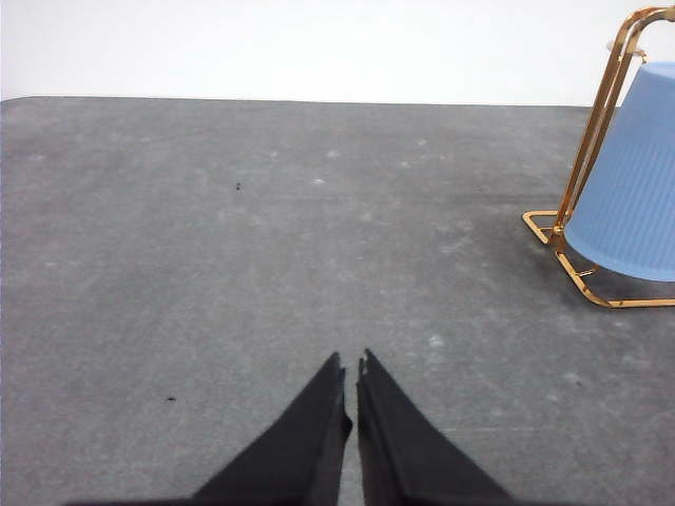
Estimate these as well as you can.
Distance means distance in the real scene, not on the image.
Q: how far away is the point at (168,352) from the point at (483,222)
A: Close to 10.9 in.
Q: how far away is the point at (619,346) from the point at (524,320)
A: Close to 2.2 in.
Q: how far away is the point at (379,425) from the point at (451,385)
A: Close to 7.4 in.
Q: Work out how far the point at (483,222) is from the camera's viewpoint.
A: 16.5 in, roughly.
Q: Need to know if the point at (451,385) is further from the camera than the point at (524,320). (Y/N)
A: N
